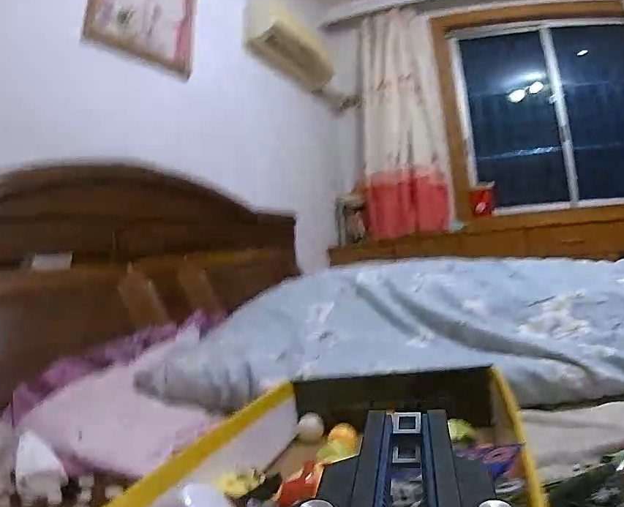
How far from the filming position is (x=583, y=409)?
54.0 centimetres

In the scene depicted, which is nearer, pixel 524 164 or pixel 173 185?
pixel 173 185

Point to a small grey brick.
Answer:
(408, 422)

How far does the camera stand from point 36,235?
99.7 cm

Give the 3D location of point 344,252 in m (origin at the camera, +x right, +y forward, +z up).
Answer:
(0.200, 2.808, 0.009)

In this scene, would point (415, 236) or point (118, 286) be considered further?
point (415, 236)

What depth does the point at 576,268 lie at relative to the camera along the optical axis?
91.3cm

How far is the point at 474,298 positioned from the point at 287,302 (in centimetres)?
47.0

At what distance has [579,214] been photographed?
7.609 ft

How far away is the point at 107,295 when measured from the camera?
1.11 m

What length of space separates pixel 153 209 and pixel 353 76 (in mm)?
2143

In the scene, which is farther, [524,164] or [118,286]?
[524,164]

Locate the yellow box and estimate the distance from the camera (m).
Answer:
(176,468), 0.394 m

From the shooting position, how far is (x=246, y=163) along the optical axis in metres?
2.08

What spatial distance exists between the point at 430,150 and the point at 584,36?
4.877ft

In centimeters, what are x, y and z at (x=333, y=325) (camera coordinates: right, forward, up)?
(4.7, 97.0, -15.5)

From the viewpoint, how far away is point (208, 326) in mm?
1330

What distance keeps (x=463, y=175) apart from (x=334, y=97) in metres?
1.05

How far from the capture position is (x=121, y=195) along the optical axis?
51.14 inches
